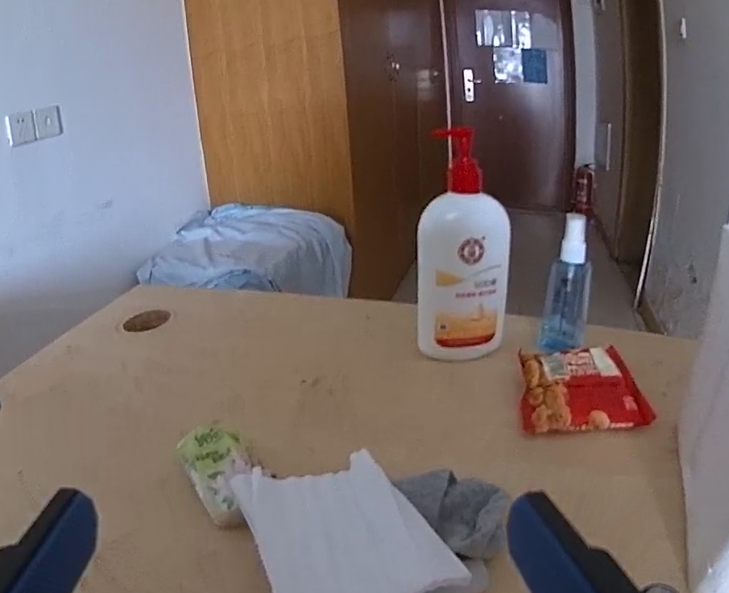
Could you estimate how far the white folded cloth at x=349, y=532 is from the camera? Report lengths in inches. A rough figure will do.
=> 9 in
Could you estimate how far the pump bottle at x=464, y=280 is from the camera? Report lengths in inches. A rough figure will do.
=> 16 in
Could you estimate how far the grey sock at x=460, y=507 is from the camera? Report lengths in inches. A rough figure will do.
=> 10 in
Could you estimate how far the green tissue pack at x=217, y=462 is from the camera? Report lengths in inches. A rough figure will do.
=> 11 in
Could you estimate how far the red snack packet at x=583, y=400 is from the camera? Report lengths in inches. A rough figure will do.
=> 13 in
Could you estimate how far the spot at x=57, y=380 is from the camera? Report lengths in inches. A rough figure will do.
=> 17 in
